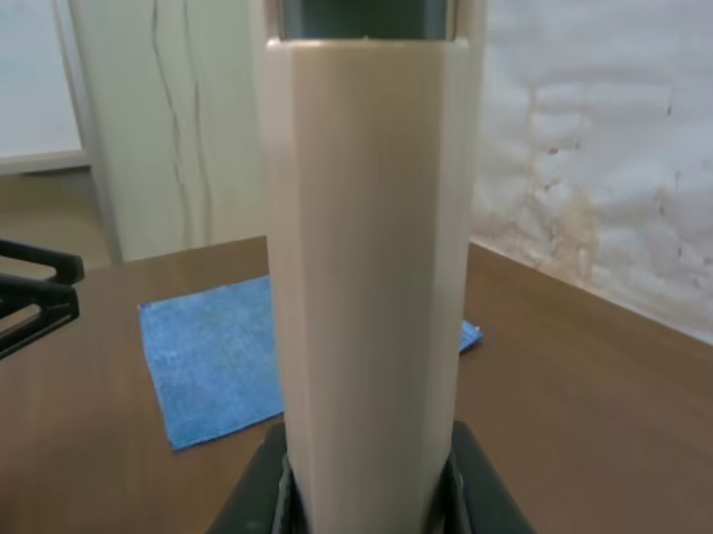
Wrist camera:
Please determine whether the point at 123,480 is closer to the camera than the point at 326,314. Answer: No
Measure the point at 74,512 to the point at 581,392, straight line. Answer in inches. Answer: 16.0in
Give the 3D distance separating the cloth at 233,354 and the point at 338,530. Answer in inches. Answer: 19.4in
